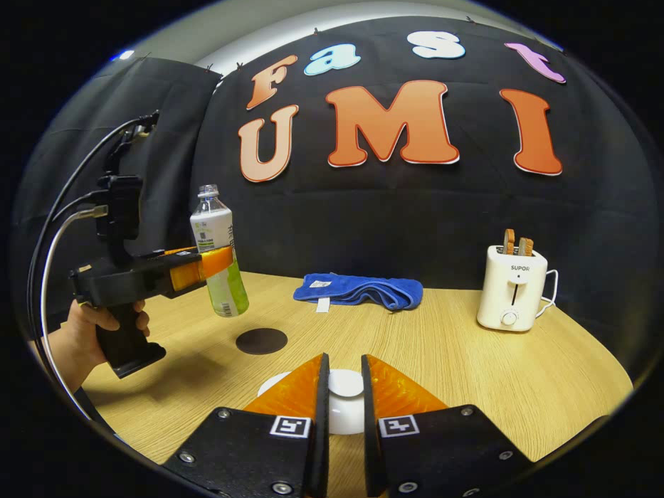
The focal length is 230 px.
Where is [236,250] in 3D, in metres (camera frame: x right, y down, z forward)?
(-0.391, 0.006, 0.874)

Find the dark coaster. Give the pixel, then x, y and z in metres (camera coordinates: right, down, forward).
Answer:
(261, 340), at (-0.129, 0.186, 0.366)

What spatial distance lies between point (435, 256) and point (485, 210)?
19.8 centimetres

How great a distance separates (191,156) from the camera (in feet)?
3.148

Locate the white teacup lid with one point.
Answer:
(345, 384)

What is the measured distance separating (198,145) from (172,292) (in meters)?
1.185

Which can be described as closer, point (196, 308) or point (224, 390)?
point (224, 390)

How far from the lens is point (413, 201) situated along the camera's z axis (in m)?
0.559

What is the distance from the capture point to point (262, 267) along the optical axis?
835 millimetres

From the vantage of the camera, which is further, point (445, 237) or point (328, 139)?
point (328, 139)

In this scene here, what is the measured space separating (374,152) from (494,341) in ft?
1.940

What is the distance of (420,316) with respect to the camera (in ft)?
1.457

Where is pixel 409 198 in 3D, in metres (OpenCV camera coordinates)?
(0.203, -0.154, 0.562)

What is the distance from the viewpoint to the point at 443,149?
483 mm

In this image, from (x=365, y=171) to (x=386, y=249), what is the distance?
0.260 metres

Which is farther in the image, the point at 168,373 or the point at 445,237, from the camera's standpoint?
the point at 445,237

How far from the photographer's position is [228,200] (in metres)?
0.869

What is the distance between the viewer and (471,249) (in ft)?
1.684

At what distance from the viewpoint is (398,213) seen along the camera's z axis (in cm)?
58.7
